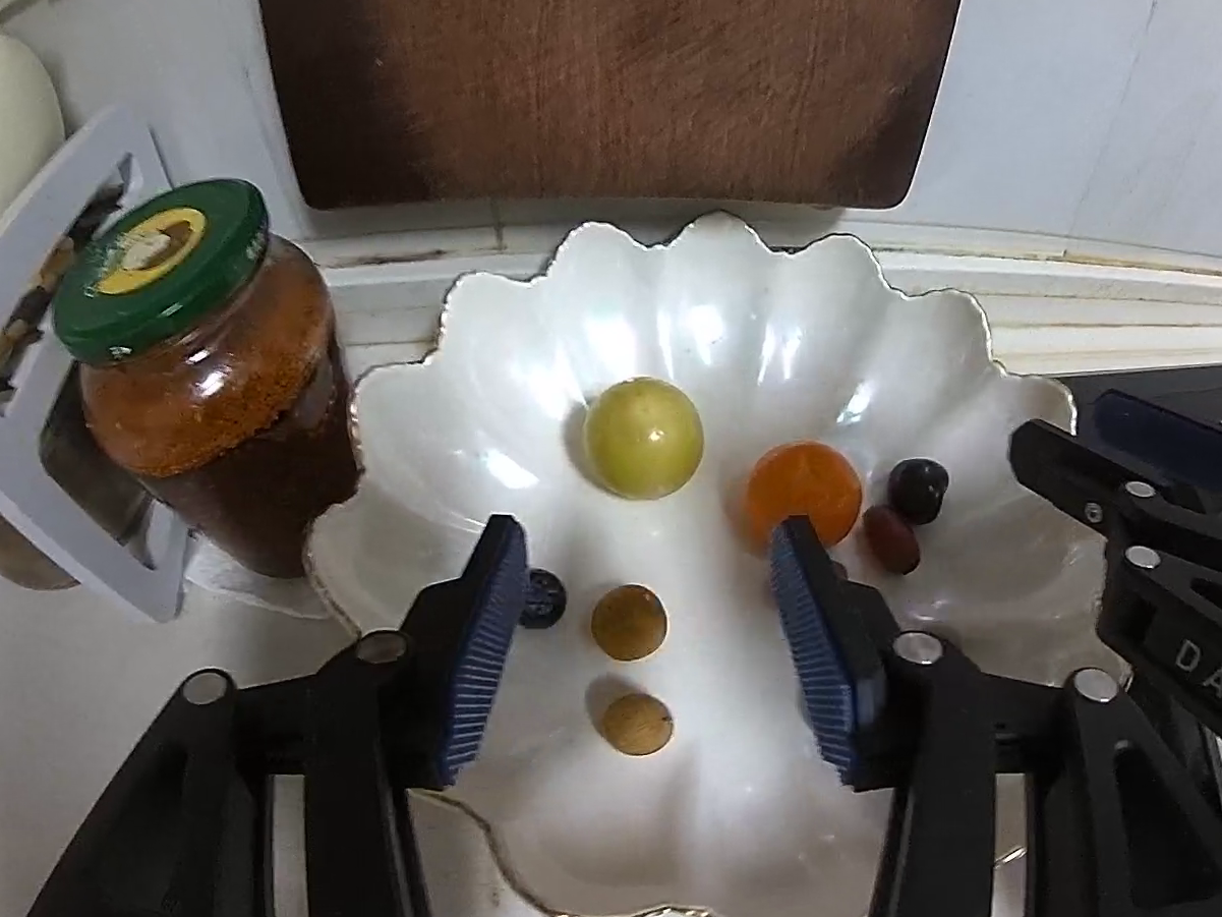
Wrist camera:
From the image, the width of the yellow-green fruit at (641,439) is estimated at 5 centimetres.
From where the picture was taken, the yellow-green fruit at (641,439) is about 23 centimetres away.
